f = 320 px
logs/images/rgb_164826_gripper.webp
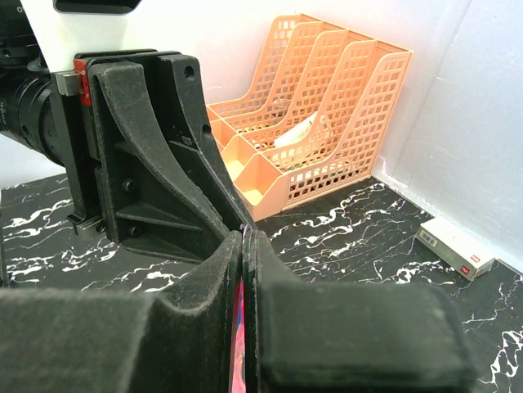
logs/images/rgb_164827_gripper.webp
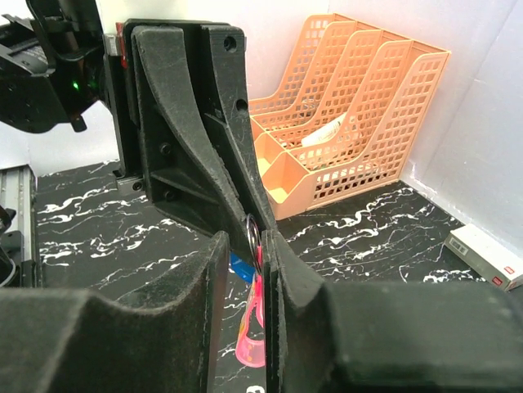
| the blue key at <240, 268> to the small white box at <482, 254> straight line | 19.8 inches |
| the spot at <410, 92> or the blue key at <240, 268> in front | The blue key at <240, 268> |
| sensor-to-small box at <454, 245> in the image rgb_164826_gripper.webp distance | 21.0 inches |
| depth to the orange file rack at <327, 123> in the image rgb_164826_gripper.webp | 26.6 inches |
